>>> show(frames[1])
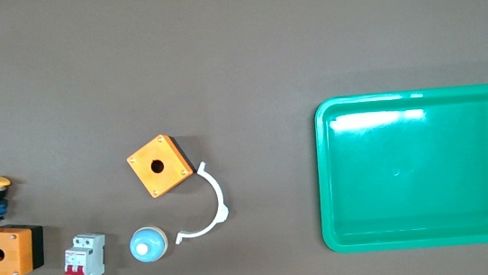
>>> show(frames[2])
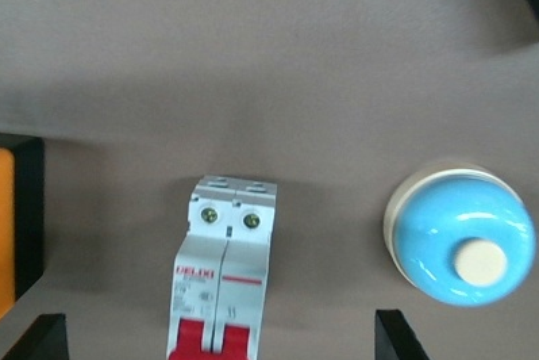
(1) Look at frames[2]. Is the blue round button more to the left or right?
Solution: Right.
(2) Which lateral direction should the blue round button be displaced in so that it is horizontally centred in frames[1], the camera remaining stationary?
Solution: Right.
